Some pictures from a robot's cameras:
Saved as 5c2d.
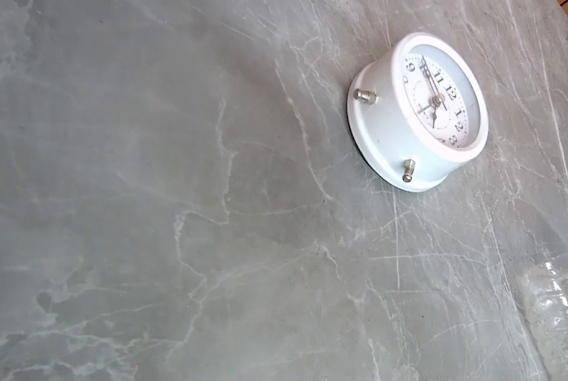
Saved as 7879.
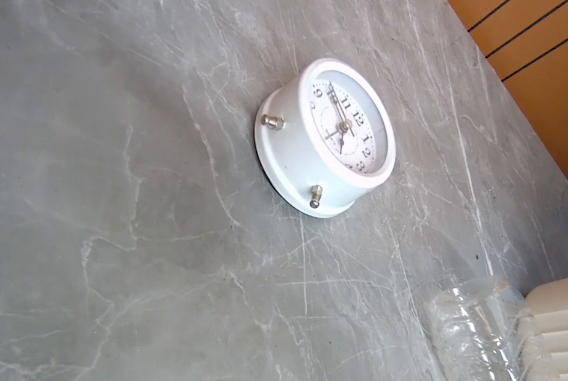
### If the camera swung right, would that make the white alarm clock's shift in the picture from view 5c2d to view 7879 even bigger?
yes

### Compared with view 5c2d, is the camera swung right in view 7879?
yes

